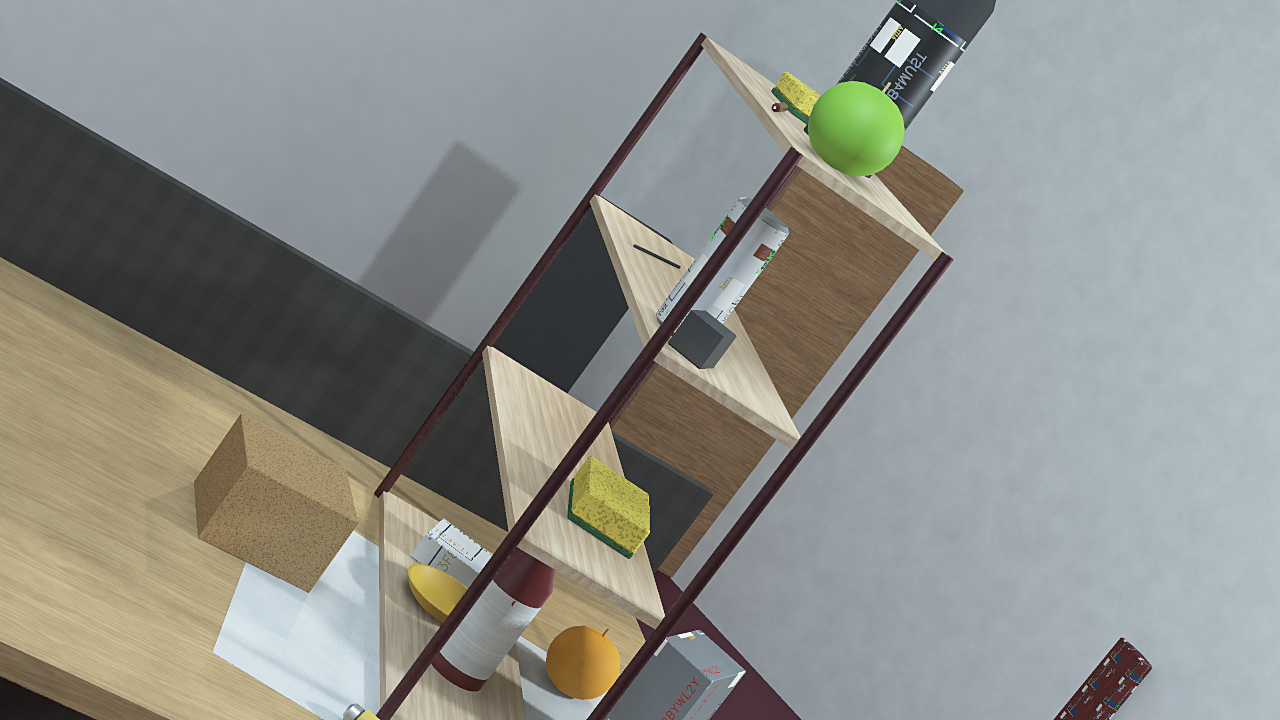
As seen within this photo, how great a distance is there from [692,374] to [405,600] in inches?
18.64

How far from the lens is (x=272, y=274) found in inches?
89.68

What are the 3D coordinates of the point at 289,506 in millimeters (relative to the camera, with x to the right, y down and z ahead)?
(-322, 135, 1925)

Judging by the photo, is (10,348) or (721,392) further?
(10,348)

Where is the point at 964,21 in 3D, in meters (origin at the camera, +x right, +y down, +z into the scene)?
(0.289, -0.301, 1.863)

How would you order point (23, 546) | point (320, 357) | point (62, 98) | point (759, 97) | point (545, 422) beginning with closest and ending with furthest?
point (23, 546) < point (759, 97) < point (545, 422) < point (320, 357) < point (62, 98)

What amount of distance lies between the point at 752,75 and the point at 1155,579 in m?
2.898

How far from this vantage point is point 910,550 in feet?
16.635

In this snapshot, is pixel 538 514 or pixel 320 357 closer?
pixel 538 514

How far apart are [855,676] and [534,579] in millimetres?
3245

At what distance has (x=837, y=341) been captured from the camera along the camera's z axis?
528.8 cm

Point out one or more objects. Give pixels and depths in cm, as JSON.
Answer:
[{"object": "sponge", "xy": [609, 507], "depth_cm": 190.7}]

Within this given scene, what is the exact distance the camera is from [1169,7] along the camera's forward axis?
4982 mm

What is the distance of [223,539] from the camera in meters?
1.923

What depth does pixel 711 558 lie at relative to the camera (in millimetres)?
1813

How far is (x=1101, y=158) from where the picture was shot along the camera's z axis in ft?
16.404

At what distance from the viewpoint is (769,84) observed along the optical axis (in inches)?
84.62

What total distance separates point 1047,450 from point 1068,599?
1.168 feet
